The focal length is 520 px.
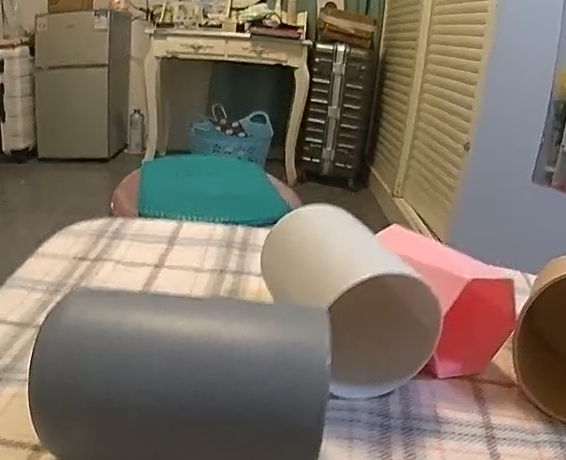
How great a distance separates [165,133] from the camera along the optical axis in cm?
268.0

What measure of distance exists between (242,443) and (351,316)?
9.8 centimetres

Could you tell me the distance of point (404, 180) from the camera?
6.779 ft

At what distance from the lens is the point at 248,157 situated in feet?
6.712

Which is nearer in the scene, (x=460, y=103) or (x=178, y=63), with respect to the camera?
(x=460, y=103)

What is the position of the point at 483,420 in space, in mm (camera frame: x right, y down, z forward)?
(107, 91, 242)

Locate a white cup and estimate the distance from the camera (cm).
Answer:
[348, 298], 22.6 cm

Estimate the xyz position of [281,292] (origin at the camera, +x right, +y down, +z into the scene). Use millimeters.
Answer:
(-1, 32, 263)

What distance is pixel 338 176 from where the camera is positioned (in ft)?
8.411

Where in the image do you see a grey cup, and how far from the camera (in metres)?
[180, 403], 0.152 metres

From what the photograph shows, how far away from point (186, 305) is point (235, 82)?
2.557m

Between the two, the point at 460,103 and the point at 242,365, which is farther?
the point at 460,103

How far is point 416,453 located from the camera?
0.213 metres

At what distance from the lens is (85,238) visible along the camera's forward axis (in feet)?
1.266

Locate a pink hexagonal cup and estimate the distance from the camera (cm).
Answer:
[457,315], 25.8 cm

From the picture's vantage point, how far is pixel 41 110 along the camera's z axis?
7.992 ft

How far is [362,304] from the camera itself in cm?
23.3

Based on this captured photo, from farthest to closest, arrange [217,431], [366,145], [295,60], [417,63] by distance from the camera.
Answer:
[366,145] → [295,60] → [417,63] → [217,431]

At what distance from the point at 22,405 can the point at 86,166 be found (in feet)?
8.139

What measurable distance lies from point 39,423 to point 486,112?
1369mm
